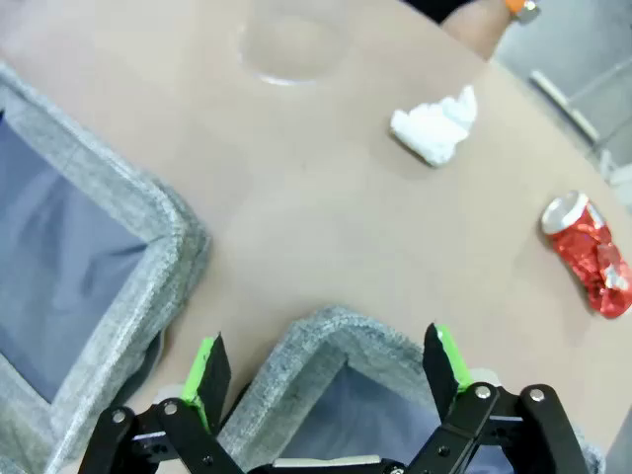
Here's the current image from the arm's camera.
In three-dimensional space, how far apart are pixel (196, 128) and pixel (73, 171)?
Measured in 3D, the distance from pixel (196, 128) to pixel (73, 171) is 0.102 m.
camera to pixel (196, 128) distance pls
Looking through the camera, pixel (196, 128) is about 0.251 m away.
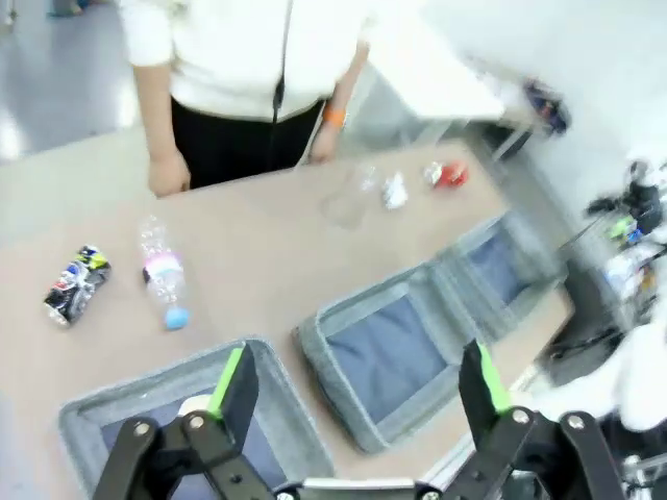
In three-dimensional space, how far apart are pixel (411, 165) and pixel (10, 248)?
Measured in 3D, the distance from pixel (411, 165) to pixel (10, 248) is 0.856 m.
camera to pixel (81, 195) distance pls
Looking through the camera, pixel (81, 195) is about 1.382 m away.
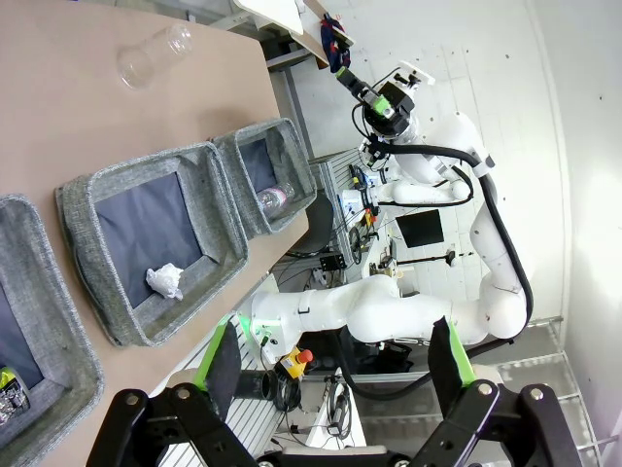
In three-dimensional space, how far apart are pixel (397, 431) and pixel (273, 292)?
Measured in 3D, the distance from pixel (397, 431) to pixel (273, 292) is 2.619 m.
camera to pixel (467, 212) distance pls
Looking through the camera, pixel (467, 212) is about 3.170 m away.
